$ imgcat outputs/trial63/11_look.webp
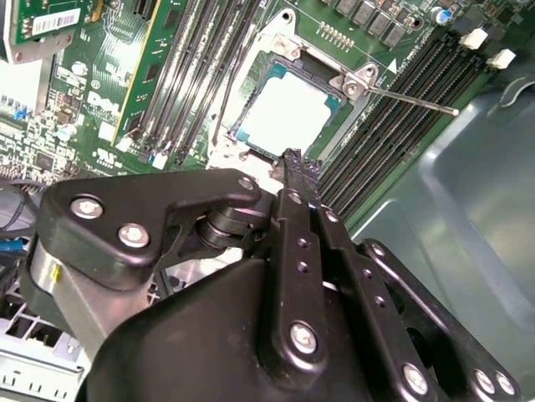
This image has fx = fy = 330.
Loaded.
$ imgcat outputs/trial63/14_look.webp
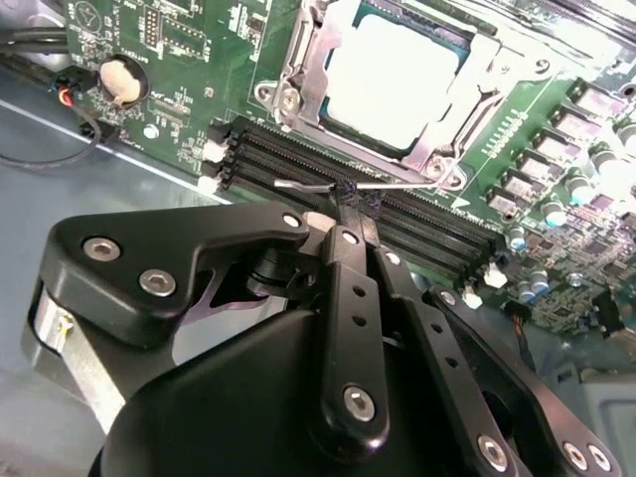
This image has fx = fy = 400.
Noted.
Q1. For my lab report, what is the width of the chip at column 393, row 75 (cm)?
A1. 4.7 cm

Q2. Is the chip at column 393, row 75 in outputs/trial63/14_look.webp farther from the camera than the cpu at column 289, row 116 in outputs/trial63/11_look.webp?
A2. no

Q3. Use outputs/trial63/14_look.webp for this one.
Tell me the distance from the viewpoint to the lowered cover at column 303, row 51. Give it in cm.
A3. 15.3 cm

